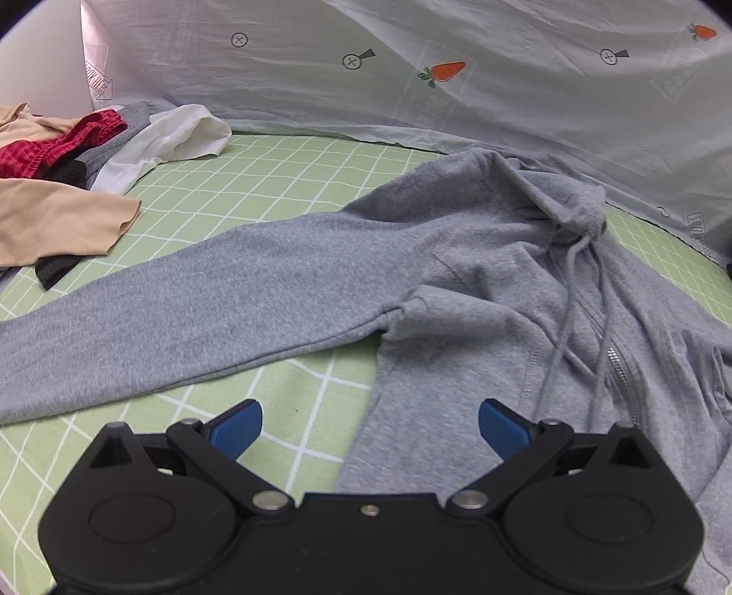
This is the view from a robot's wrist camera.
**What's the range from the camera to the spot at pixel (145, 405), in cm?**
16.4

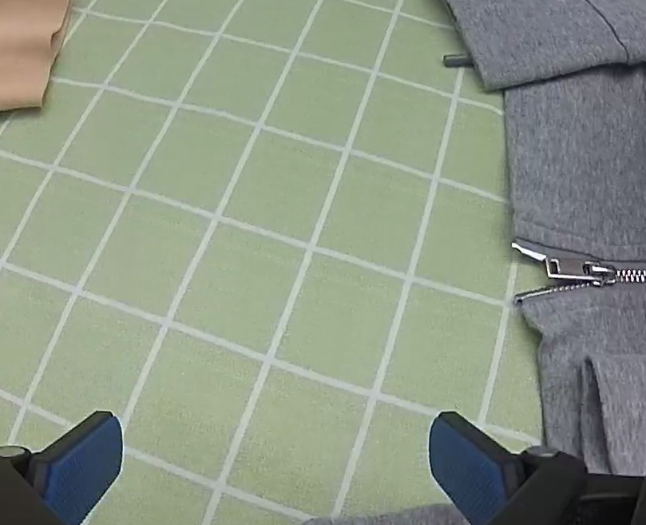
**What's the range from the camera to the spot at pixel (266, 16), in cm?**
27.5

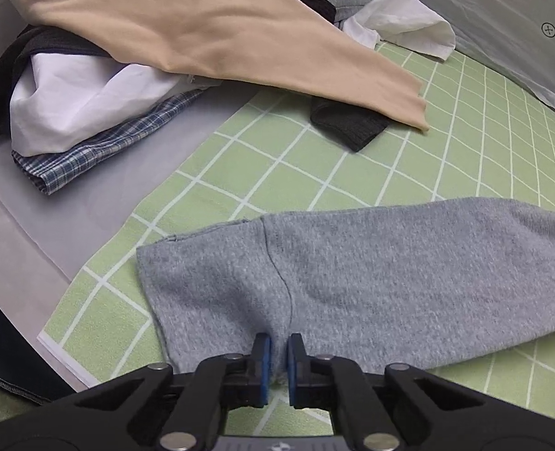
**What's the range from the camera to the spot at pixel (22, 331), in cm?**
15.7

